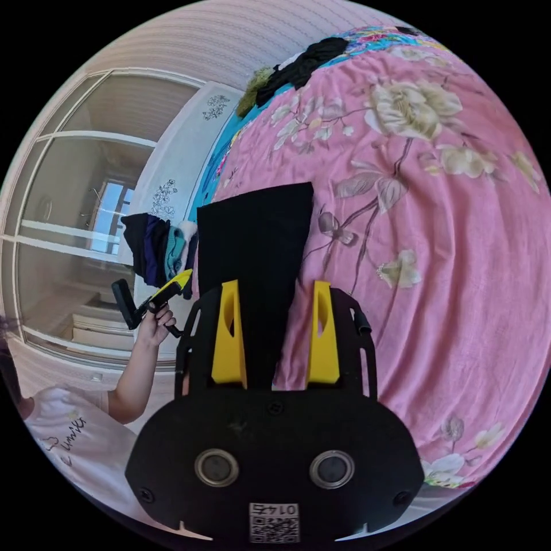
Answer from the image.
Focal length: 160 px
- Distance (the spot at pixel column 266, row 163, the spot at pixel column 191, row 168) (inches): 45
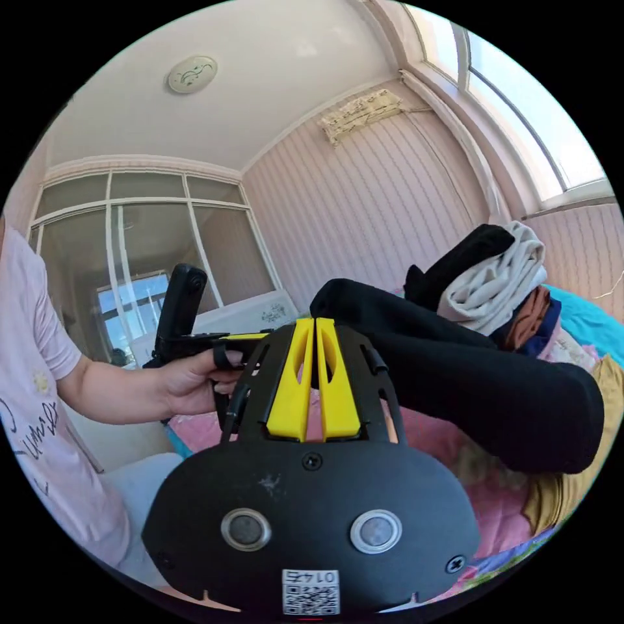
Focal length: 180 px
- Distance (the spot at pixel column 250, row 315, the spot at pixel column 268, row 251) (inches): 44
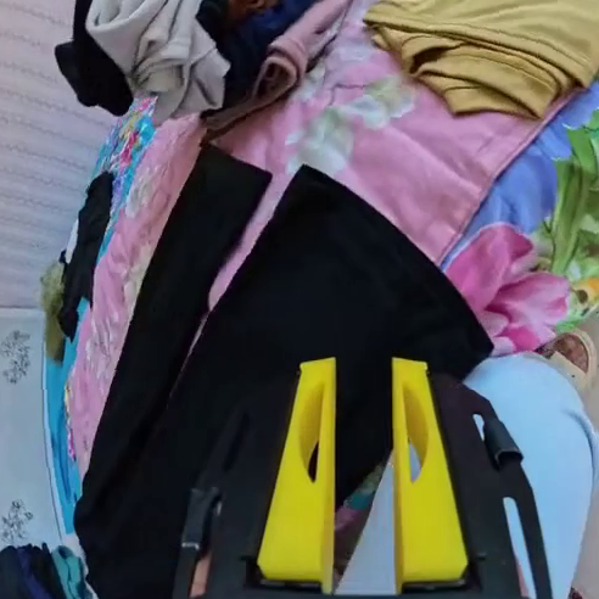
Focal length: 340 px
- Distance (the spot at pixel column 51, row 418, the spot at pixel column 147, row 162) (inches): 58
